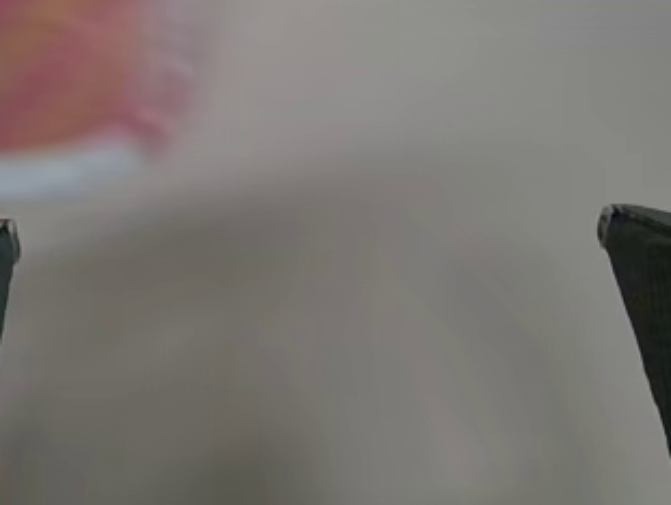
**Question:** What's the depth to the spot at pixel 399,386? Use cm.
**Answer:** approx. 13.2 cm

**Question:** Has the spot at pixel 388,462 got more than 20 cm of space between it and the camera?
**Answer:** no

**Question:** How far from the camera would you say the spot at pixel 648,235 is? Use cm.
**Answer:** approx. 9.7 cm

